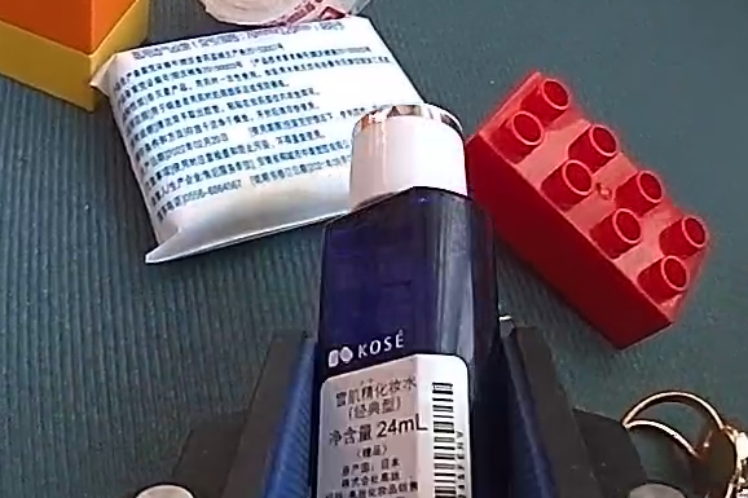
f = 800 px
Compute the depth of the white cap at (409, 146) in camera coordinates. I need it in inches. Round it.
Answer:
5 inches
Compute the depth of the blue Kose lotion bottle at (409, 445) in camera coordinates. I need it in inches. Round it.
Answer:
4 inches
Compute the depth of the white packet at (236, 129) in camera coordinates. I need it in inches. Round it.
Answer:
7 inches
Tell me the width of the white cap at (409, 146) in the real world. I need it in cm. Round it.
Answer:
2 centimetres
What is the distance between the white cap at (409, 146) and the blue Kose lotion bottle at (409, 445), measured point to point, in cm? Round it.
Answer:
5 centimetres
